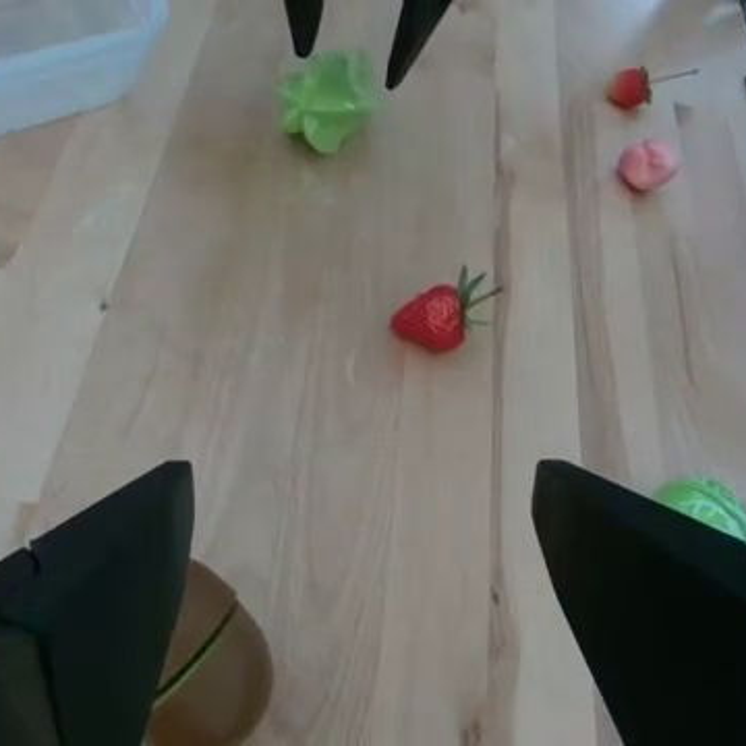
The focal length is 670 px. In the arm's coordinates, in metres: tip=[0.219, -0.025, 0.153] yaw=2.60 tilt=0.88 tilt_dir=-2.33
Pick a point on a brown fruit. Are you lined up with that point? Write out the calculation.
Brown fruit: pixel (204, 664)
Going straight down, the gripper lands at: (243, 622)
Gap right in the picture ~ -0.013 m
Gap up in the picture ~ -0.014 m
Picture right, in the arm's axes = (cos(yaw), sin(yaw)) = (cos(2.60), sin(2.60)) = (-0.857, 0.516)
Picture up, in the arm's axes = (-sin(yaw), cos(yaw)) = (-0.516, -0.857)
Move = gap right * picture right + gap up * picture up = -0.013 * (-0.857, 0.516) + (-0.014) * (-0.516, -0.857) = (0.018, 0.005) m
Target = tip + move = (0.219, -0.025) + (0.018, 0.005) = (0.237, -0.020) m
Length of the move = sqrt(0.018**2 + 0.005**2) = 0.019 m
Lined up (within 0.02 m)? 0.019 < 0.02, so yes
